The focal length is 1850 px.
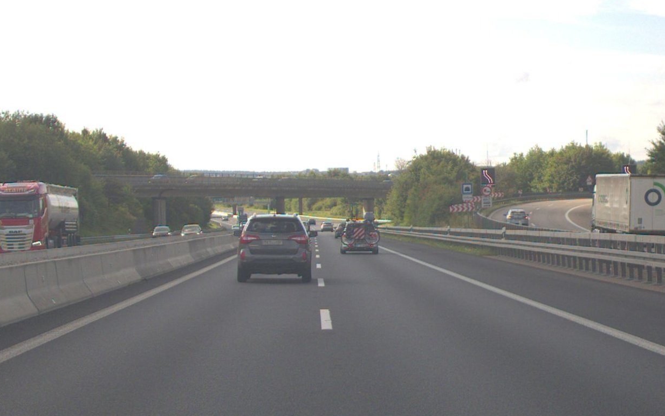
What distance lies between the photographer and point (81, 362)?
19.3 metres

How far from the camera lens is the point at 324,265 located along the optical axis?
146ft

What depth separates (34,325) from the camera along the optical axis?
25.9m

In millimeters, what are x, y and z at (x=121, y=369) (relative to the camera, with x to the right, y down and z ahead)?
(-2109, 1602, 18506)

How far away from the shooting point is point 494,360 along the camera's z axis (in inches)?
785

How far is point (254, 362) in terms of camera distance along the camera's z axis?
19.5 meters

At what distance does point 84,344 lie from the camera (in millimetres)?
22348

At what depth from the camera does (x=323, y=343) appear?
22.6 m

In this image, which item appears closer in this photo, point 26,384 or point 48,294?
point 26,384

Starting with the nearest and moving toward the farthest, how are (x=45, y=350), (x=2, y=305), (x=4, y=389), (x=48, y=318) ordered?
(x=4, y=389)
(x=45, y=350)
(x=2, y=305)
(x=48, y=318)

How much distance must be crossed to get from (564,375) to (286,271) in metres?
27.0

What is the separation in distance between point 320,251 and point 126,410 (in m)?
29.5

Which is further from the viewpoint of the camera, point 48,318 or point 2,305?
point 48,318

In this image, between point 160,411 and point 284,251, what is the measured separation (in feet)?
97.0

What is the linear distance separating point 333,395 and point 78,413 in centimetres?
252

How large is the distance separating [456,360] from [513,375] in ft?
6.01

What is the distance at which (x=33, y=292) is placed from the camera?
28389mm

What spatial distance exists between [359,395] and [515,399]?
1372 mm

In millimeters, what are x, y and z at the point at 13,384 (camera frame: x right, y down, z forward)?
(-2903, 1599, 16829)

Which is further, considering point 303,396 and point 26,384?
point 26,384

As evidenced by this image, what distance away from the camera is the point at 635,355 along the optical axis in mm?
20738

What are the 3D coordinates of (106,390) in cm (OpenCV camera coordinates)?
(-200, 161, 1635)

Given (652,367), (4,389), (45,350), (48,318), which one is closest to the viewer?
(4,389)
